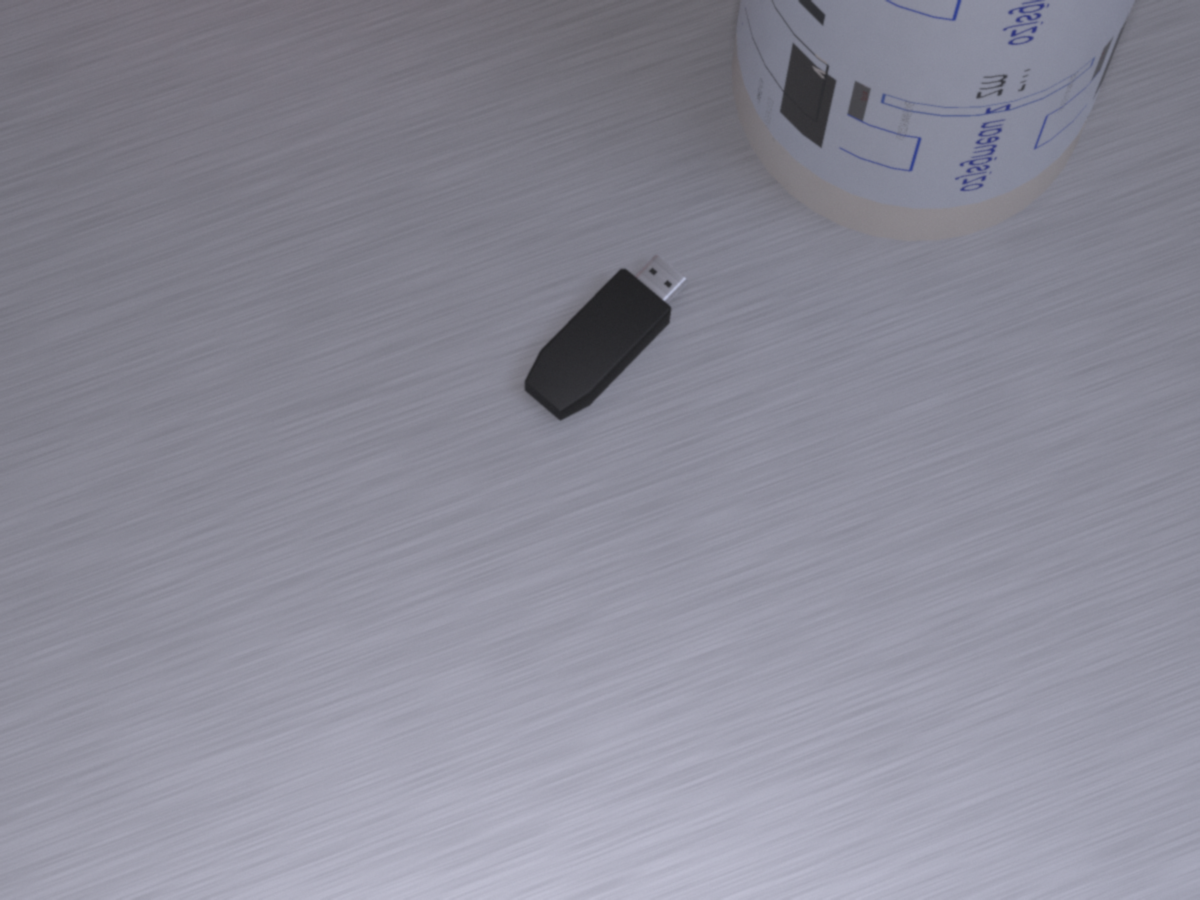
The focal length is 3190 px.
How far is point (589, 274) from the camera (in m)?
0.594
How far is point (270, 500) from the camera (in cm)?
57.7
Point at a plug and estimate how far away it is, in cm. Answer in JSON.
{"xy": [604, 338], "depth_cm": 58.2}
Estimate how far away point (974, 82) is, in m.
0.536
